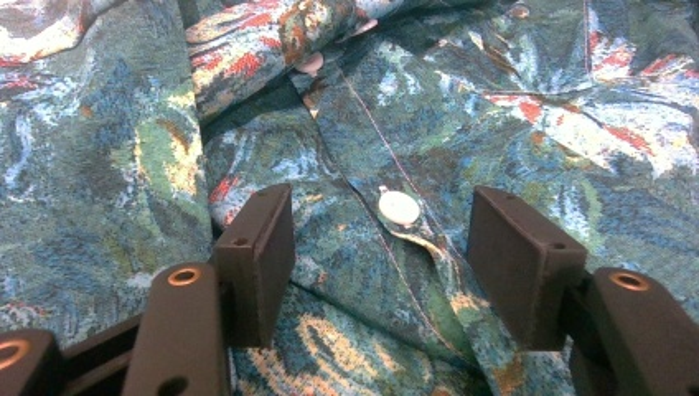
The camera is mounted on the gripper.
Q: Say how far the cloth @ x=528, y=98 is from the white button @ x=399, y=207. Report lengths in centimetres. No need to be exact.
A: 9cm.
